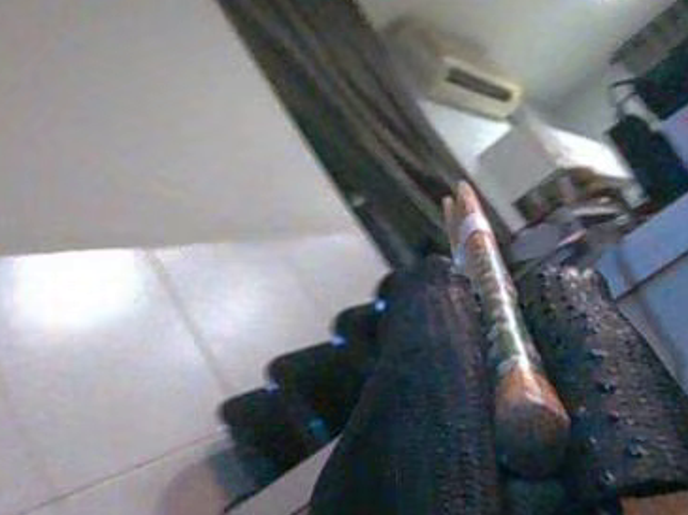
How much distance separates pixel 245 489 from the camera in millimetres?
901

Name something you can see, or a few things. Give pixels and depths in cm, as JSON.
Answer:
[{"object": "thin wooden chopstick", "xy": [494, 338], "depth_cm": 7.9}]

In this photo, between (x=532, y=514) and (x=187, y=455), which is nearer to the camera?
(x=532, y=514)

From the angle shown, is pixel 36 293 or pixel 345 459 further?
pixel 36 293

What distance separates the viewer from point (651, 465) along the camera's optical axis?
0.194 feet

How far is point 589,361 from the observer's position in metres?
0.071

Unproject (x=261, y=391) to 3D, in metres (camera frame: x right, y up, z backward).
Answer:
(-0.091, -0.151, -0.881)

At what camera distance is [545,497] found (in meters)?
0.064

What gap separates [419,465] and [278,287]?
1.126m

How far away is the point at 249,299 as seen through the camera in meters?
1.117

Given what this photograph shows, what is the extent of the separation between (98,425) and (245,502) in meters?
0.173

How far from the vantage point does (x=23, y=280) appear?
34.26 inches

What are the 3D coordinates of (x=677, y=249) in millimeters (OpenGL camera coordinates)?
(246, 5, -535)

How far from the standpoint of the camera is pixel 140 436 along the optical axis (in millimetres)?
847

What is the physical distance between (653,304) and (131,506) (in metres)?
0.544

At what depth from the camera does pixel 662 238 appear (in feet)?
1.774

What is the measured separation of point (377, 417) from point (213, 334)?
38.27 inches
